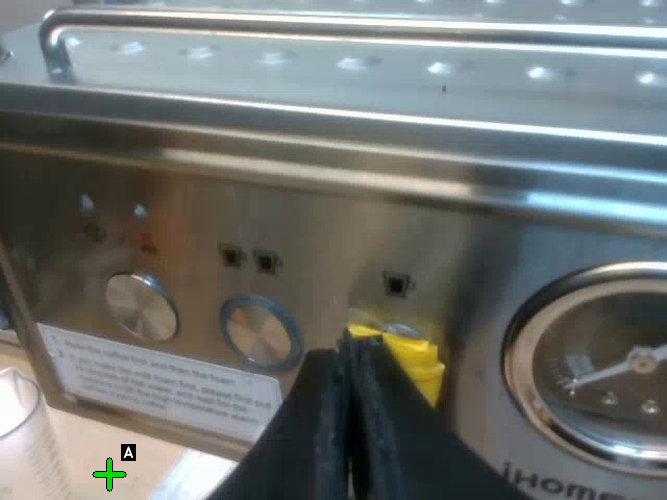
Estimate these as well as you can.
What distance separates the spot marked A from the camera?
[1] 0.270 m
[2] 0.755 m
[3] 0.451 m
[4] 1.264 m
3
